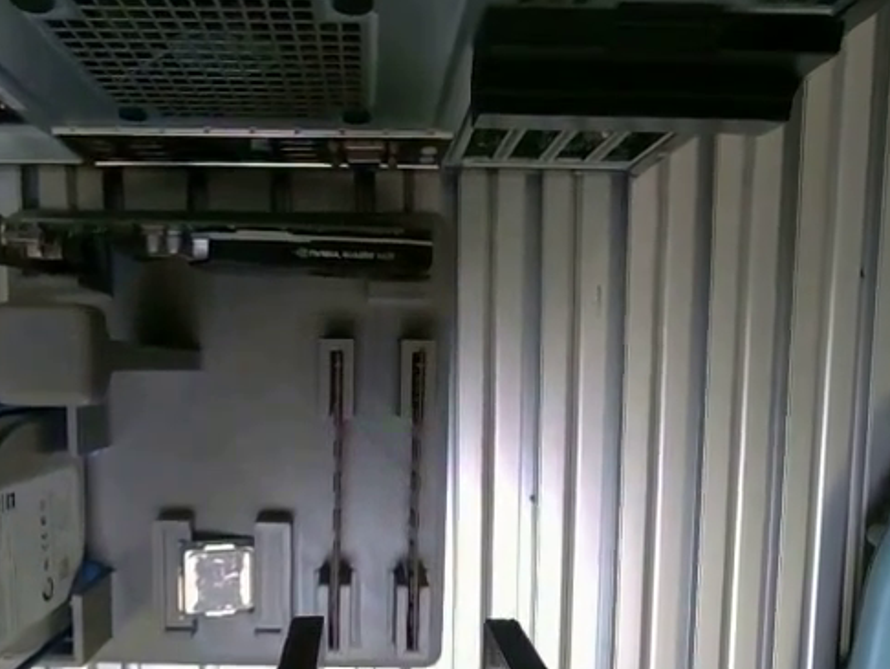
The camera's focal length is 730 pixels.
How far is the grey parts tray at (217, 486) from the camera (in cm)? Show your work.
True size ≈ 16.9 cm
Edge pixels: (90, 460), (445, 468)
Size in the image = √((445 - 90)² + (468 - 460)²) = 355 px
Depth = focal length · true size / size in the image = 730 · 16.9 / 355 = 34.8 cm
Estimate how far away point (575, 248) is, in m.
0.34
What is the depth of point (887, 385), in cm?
34.6
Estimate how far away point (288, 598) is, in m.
0.34
